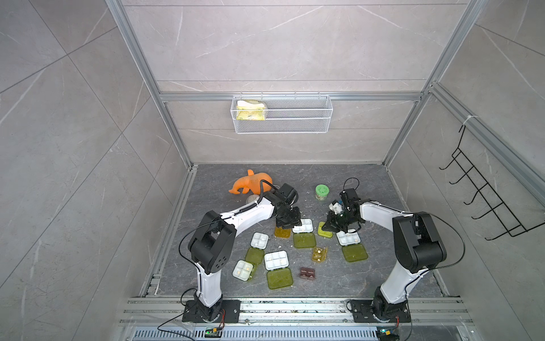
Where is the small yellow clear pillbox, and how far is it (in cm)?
(319, 253), 88.7 cm
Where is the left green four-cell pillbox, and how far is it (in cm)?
(258, 242), 91.1 cm
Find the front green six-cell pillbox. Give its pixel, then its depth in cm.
(280, 275), 83.5 cm
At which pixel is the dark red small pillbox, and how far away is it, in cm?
(306, 272), 83.7 cm
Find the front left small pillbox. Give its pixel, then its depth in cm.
(242, 269), 83.3 cm
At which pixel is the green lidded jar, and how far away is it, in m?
(321, 191), 1.043 m
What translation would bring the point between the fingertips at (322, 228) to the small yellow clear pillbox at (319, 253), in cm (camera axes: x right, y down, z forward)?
-2.1, 9.4, -5.2
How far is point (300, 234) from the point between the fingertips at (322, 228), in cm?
10.2
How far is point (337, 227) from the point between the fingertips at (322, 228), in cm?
10.4
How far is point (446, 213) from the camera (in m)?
0.841
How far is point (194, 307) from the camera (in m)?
0.757
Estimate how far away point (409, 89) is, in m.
0.928
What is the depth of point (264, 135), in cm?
112.6
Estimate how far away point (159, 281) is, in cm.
82.2
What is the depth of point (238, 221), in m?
0.533
